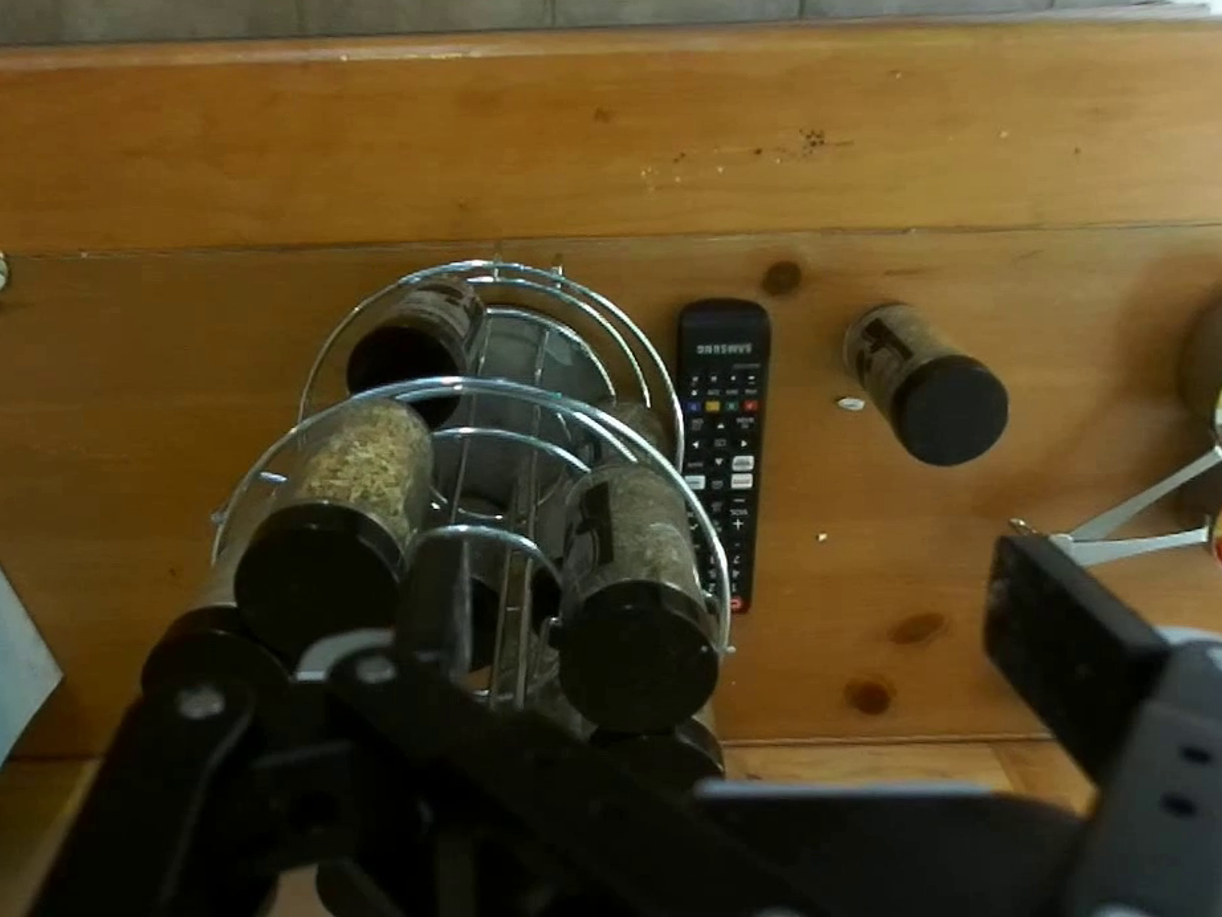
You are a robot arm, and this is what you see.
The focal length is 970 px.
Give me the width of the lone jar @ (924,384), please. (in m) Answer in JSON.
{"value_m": 0.038}

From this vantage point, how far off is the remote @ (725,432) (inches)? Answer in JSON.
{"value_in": 18.3}

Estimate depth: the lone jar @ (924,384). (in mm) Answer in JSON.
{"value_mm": 383}

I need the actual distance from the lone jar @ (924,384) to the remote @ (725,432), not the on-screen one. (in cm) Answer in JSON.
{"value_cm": 10.5}

